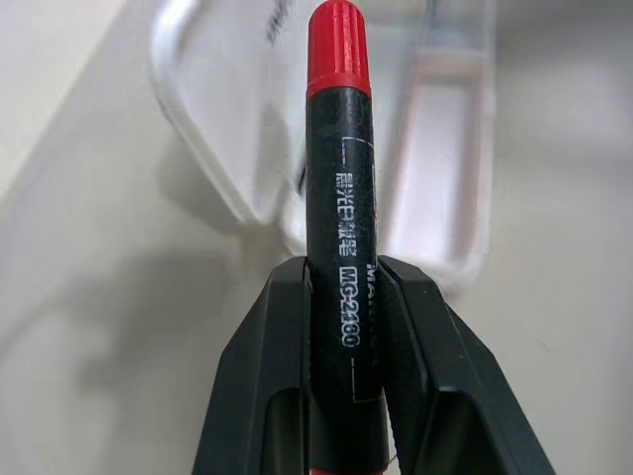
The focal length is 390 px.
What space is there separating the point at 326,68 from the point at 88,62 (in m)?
0.250

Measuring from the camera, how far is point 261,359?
61 millimetres

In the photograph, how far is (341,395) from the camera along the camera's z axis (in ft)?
0.259

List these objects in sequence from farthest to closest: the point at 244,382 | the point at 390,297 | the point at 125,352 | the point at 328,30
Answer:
the point at 125,352
the point at 328,30
the point at 390,297
the point at 244,382

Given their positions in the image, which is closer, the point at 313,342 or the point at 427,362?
the point at 427,362

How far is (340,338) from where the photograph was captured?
0.268 ft

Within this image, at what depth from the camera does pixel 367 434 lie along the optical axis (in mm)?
80

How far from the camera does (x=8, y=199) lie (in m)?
0.221

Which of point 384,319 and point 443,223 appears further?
point 443,223

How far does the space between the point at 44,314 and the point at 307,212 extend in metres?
0.155

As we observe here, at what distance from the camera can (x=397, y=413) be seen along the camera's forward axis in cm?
7.2

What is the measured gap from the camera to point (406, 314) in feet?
0.229

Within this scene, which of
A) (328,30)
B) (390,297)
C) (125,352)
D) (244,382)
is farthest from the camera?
(125,352)

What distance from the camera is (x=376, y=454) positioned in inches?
3.16

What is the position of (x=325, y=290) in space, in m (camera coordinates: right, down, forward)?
(0.002, 0.011, 0.085)

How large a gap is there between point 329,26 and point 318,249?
6.3 cm

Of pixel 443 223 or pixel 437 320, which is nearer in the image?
pixel 437 320

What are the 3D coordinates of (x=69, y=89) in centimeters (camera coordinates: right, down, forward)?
(-16.7, -10.2, 26.1)

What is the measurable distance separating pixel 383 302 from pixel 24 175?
24.2cm

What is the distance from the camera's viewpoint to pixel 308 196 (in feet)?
0.317

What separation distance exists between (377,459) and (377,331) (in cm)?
2.6

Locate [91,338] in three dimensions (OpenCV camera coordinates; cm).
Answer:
(-9.7, 4.3, 16.7)
